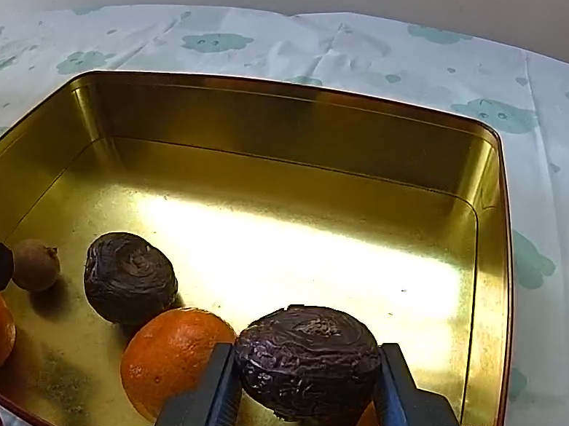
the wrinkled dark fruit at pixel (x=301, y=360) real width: 3.5 cm.
